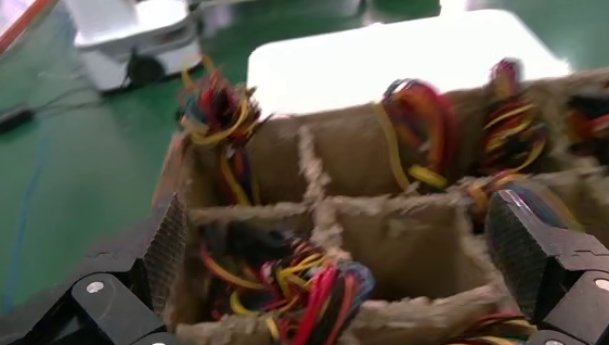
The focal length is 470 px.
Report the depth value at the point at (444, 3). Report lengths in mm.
3002 millimeters or so.
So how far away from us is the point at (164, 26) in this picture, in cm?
The depth is 255.2 centimeters.
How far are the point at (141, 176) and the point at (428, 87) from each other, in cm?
Best guess: 202.0 centimeters.
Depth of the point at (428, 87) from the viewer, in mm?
347 millimeters.
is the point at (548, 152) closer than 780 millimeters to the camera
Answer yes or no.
yes
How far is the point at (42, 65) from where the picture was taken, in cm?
Somewhere near 328.0 centimeters.
